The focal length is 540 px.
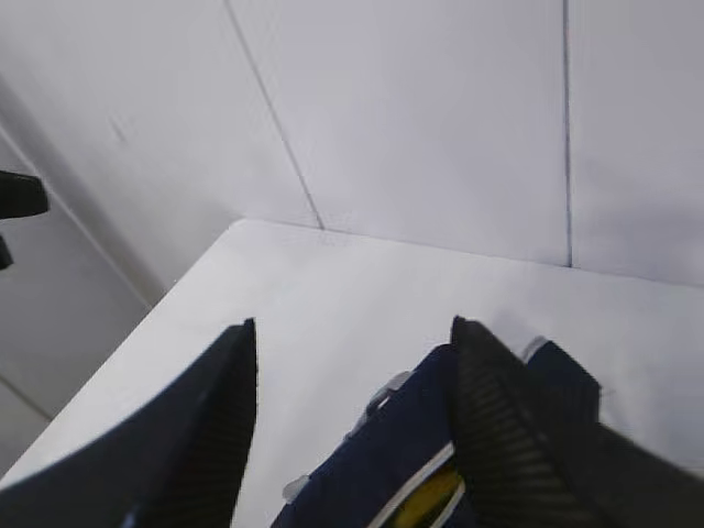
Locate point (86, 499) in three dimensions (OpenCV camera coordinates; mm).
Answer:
(-30, 29, 60)

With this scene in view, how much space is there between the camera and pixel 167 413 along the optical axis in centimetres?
8.2

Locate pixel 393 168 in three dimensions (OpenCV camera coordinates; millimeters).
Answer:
(43, -83, 602)

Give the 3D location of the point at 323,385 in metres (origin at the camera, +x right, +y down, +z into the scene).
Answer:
(-0.032, 0.150, 0.570)

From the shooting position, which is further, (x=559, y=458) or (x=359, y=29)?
(x=359, y=29)

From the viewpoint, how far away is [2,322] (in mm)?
1065

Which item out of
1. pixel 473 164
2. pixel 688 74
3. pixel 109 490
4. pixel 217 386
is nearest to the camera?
pixel 109 490

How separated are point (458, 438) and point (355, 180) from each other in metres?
0.554

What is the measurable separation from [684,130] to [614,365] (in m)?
0.205

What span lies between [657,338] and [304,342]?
1.170 feet

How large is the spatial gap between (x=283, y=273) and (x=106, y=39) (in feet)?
1.241

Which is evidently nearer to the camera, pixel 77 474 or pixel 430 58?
pixel 77 474

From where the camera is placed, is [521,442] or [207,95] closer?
[521,442]

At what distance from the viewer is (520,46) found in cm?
42.5

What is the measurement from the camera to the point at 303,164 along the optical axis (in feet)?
2.238

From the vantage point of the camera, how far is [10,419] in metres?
1.092

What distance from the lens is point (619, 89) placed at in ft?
1.347

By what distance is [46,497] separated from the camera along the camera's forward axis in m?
0.061

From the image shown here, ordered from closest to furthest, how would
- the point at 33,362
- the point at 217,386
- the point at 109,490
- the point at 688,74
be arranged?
the point at 109,490
the point at 217,386
the point at 688,74
the point at 33,362

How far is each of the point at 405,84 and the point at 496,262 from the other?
0.746ft

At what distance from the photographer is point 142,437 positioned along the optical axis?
7.6 cm

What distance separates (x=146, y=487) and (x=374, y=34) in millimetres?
478

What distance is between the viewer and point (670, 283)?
516mm
